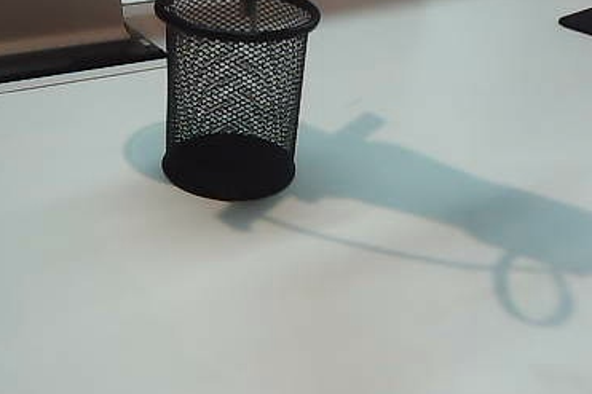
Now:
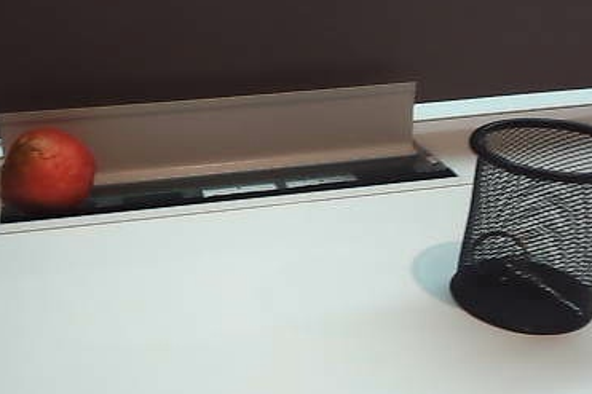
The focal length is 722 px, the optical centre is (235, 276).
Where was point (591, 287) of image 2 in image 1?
[288, 149]
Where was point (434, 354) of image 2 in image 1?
[148, 233]
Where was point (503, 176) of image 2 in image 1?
[194, 44]
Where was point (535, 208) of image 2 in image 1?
[228, 75]
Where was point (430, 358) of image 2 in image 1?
[144, 237]
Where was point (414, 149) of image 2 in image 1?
[125, 33]
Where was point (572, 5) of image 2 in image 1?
out of view
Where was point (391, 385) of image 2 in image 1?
[105, 269]
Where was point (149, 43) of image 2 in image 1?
out of view
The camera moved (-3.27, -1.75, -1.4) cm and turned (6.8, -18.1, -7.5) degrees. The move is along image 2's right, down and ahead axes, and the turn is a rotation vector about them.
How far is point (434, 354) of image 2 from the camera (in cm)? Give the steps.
Same point in image 1: (148, 233)
Lens distortion: small
Corrected for the turn = (148, 233) rotated by (-6.8, 18.1, 7.5) degrees = (379, 323)
Disparity in x = 379 - 434 = -55 px
Pixels from centre = 379 - 235 = 144 px
Depth = (focal length · move right - pixels from centre · move ahead) / disparity = (722 · (-3.27) - 144 · (-1.4)) / (-55) = (-2360.94 - (-201.6)) / (-55) = -2159.34 / (-55) = 39.3 cm
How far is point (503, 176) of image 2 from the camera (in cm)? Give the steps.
Same point in image 1: (194, 44)
Lens distortion: small
Corrected for the turn = (194, 44) rotated by (-6.8, 18.1, 7.5) degrees = (450, 141)
Disparity in x = 450 - 503 = -53 px
Pixels from centre = 450 - 235 = 215 px
Depth = (focal length · move right - pixels from centre · move ahead) / disparity = (722 · (-3.27) - 215 · (-1.4)) / (-53) = (-2360.94 - (-301)) / (-53) = -2059.94 / (-53) = 38.9 cm
